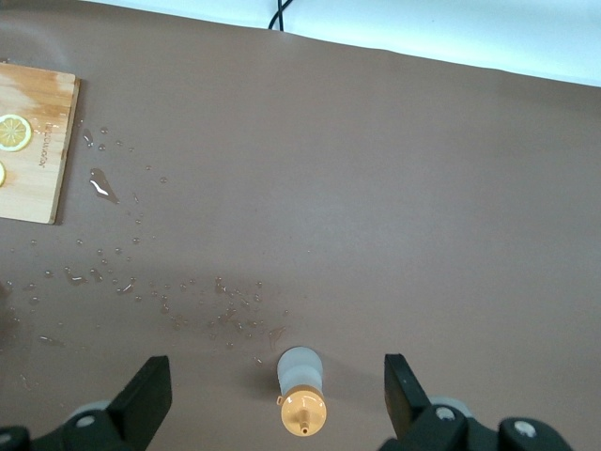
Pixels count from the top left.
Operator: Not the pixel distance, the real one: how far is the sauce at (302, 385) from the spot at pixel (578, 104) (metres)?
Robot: 0.641
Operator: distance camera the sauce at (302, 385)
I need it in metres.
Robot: 0.429
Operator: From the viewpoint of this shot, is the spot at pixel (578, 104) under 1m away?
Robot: Yes
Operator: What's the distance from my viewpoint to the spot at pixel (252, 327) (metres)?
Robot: 0.576
